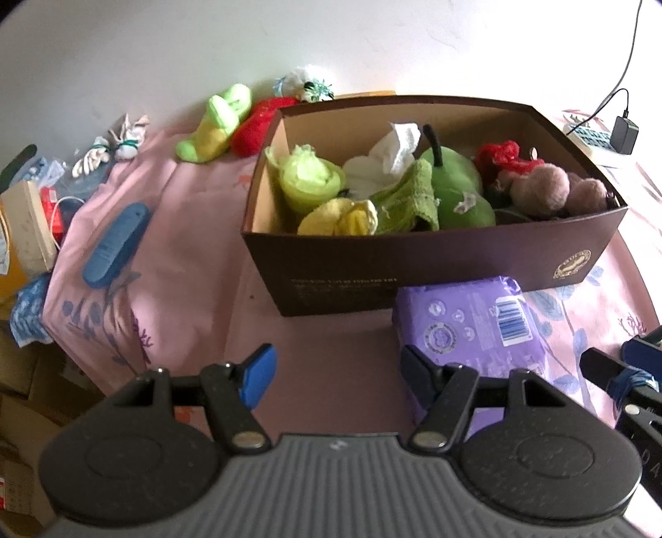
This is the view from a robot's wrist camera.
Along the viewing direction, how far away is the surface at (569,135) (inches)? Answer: 15.9 in.
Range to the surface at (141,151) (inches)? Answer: 21.2 in.
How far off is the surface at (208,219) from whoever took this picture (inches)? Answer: 15.3 in.
